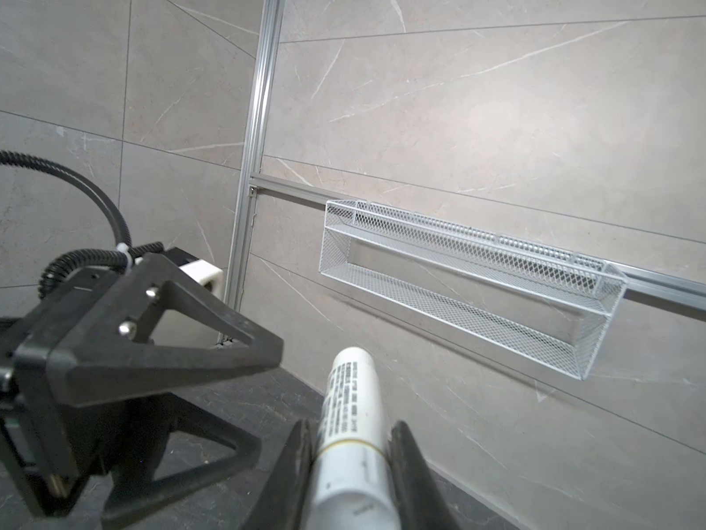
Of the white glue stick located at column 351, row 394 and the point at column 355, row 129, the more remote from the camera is the point at column 355, row 129.
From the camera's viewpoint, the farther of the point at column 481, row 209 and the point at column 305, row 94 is the point at column 305, row 94.
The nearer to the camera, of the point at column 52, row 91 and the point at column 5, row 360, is the point at column 5, row 360.
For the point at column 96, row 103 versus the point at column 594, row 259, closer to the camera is the point at column 594, row 259.
